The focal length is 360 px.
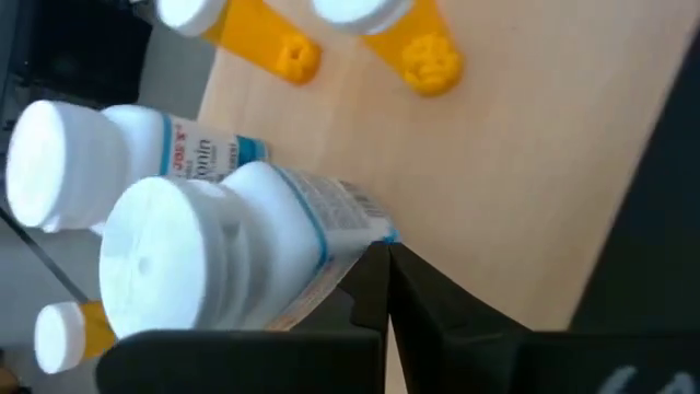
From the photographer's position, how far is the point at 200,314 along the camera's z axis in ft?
0.235

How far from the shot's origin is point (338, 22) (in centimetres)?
8.0

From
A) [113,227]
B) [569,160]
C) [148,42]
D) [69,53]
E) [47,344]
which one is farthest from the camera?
[148,42]

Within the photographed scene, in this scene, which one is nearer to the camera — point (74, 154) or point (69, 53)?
point (74, 154)

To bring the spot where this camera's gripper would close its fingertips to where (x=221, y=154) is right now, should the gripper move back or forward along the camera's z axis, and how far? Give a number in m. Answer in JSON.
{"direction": "forward", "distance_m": 0.030}

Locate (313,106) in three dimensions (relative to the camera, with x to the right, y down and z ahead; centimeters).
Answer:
(-1.7, -4.1, 15.5)

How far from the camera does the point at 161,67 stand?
1823 mm

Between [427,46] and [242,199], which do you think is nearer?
[242,199]

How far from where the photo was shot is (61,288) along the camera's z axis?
2.230 meters

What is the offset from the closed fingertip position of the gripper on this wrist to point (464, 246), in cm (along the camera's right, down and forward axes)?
(2.7, -0.4, 0.9)

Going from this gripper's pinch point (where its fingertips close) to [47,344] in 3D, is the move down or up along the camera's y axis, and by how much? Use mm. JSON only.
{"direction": "down", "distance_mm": 37}

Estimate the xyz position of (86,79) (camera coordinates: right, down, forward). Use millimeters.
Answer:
(-1296, -590, 1704)

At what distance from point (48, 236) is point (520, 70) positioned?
3.104 metres

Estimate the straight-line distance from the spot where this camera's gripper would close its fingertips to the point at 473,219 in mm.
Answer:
34

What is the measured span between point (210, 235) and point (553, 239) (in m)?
0.096

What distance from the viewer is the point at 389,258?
9.4 cm

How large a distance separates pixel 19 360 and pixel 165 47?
2.398m

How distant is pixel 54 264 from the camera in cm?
231.3

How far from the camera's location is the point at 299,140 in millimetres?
156

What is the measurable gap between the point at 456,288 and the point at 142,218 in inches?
2.82

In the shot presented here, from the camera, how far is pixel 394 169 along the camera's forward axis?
0.442ft

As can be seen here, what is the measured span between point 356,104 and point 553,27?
7.3 centimetres

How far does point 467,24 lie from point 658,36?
0.055m

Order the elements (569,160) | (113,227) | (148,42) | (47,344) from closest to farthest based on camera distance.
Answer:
(113,227), (569,160), (47,344), (148,42)

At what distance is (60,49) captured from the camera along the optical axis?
1593 millimetres

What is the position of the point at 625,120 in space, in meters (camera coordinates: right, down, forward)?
(0.078, -0.023, 0.100)

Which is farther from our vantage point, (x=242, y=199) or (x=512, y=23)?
(x=512, y=23)
